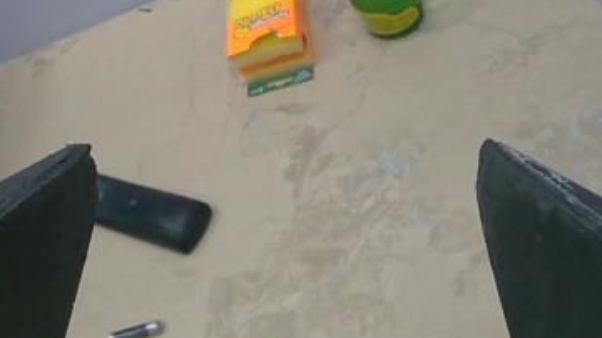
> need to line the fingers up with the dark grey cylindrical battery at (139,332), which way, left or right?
left
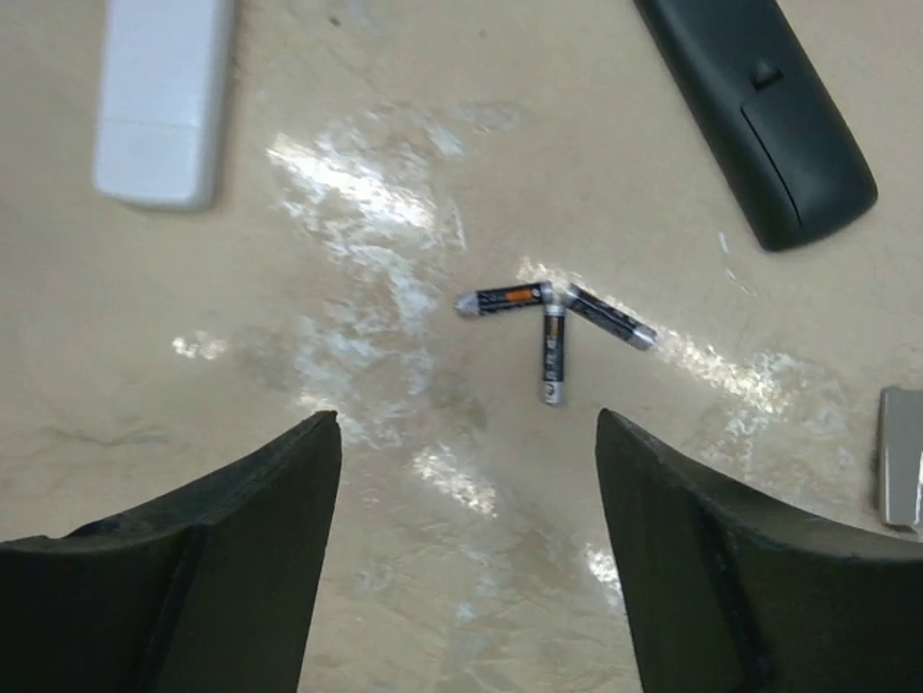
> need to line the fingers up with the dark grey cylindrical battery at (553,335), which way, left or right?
right
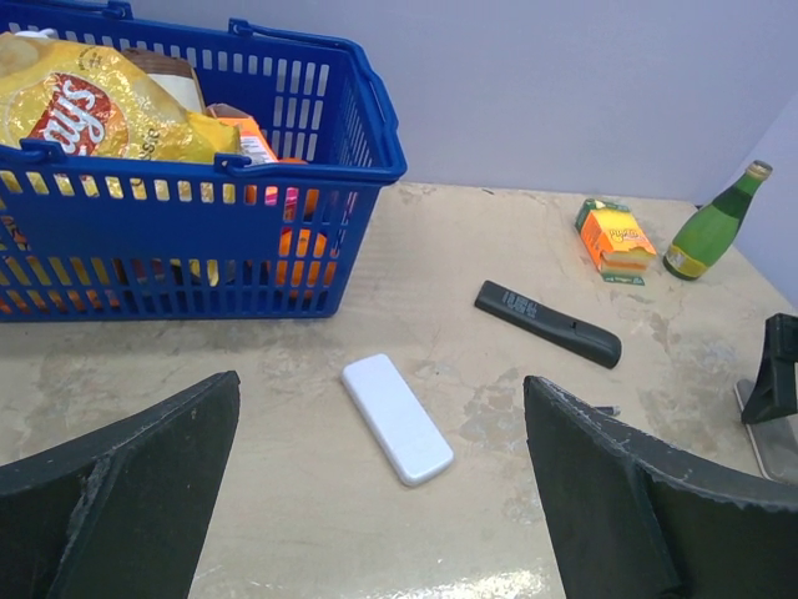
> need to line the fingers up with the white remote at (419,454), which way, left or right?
right
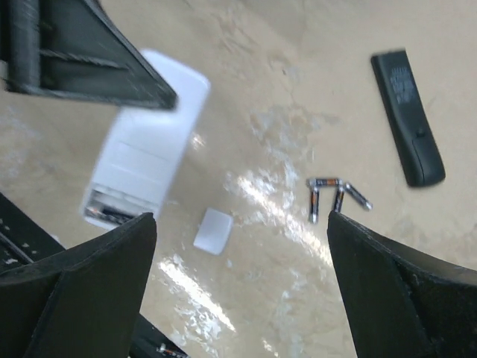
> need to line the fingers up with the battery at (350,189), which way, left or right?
right
